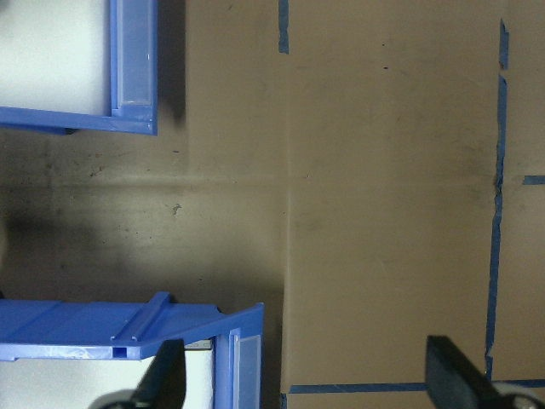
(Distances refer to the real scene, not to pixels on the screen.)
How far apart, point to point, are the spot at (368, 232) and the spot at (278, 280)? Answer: Roughly 11.5 centimeters
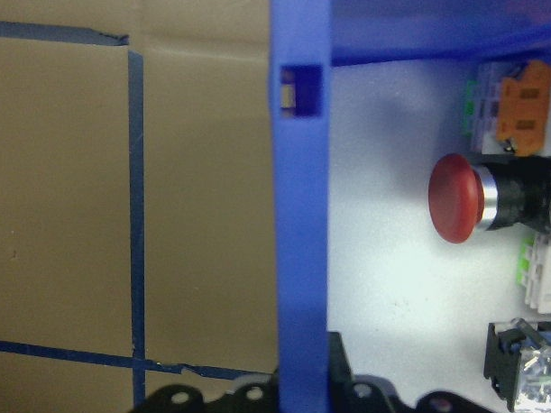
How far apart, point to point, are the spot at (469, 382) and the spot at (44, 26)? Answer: Roughly 39.7 centimeters
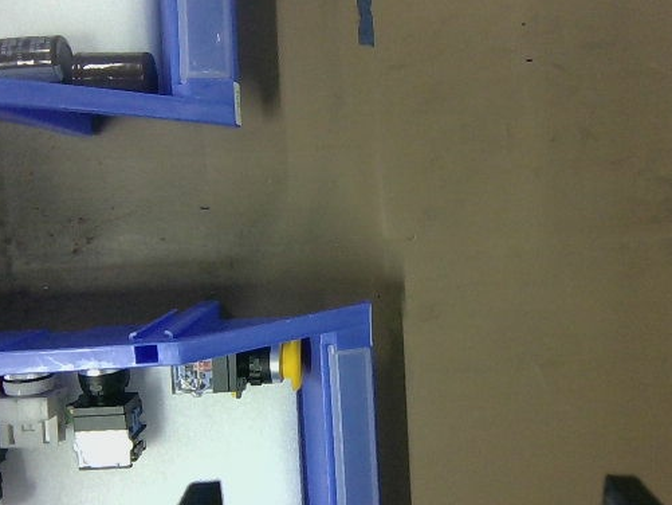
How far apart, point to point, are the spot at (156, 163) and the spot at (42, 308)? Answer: Roughly 12.8 centimeters
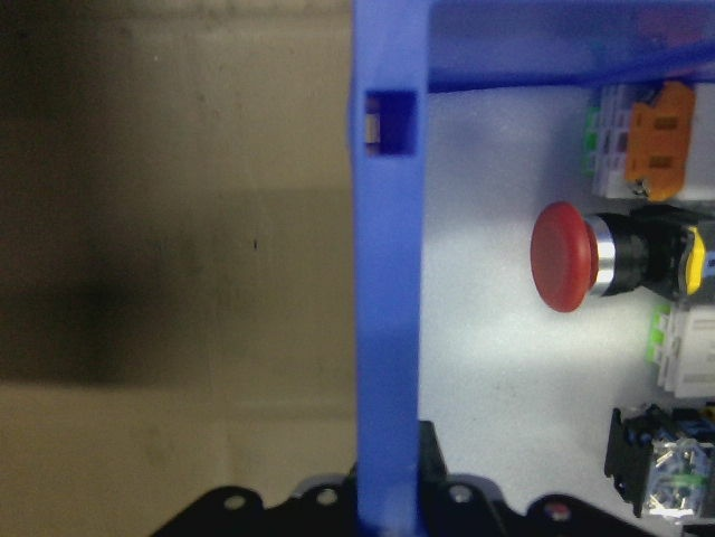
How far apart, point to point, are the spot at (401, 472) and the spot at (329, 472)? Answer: Roughly 28.6 centimeters
